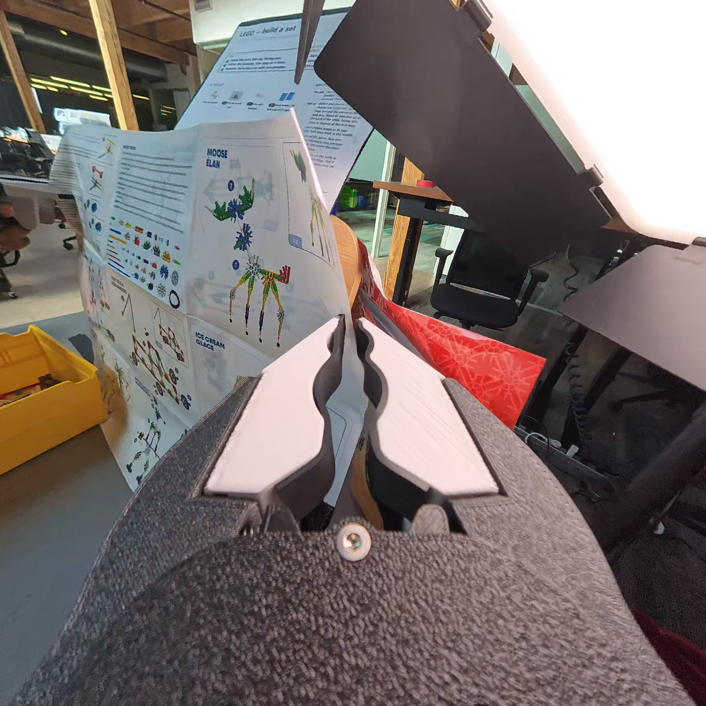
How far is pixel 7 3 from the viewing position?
15.166 ft

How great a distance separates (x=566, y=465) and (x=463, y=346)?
5.468 ft

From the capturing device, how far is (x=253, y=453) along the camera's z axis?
0.072m

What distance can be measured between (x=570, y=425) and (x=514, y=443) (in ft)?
6.247

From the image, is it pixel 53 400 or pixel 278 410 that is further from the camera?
pixel 53 400

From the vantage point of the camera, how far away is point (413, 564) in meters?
0.049

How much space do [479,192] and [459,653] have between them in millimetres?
259

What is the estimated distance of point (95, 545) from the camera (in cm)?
33.7

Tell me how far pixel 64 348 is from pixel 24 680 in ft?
1.316

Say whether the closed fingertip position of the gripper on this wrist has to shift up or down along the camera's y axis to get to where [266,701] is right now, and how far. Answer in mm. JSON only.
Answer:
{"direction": "down", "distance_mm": 58}

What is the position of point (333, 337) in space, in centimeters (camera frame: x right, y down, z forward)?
(-0.8, -0.6, 11.9)

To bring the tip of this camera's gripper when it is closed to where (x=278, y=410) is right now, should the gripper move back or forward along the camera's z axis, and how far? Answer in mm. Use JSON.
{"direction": "back", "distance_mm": 68}

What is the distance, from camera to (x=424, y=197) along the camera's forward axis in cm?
139.5

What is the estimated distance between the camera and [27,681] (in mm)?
250

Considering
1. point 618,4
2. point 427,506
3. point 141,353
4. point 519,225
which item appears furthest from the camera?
point 141,353

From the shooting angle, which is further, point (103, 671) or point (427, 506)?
point (427, 506)

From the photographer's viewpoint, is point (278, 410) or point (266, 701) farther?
point (278, 410)

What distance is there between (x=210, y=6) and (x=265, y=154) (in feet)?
21.515

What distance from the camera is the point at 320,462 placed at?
0.230 feet

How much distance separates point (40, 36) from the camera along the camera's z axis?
192.64 inches

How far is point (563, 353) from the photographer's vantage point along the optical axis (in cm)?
152.7

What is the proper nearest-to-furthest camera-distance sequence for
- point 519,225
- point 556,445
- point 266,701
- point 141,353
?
point 266,701 → point 519,225 → point 141,353 → point 556,445

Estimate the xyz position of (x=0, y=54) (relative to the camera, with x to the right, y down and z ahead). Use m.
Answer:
(-5.653, -4.797, 4.755)

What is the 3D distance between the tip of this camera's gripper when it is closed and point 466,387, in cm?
6.2

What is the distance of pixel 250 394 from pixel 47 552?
44.0cm

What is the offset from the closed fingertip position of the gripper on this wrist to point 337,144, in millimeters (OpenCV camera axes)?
(-14, -170, 108)

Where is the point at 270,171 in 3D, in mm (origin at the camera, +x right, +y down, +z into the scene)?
(-44, -95, 156)
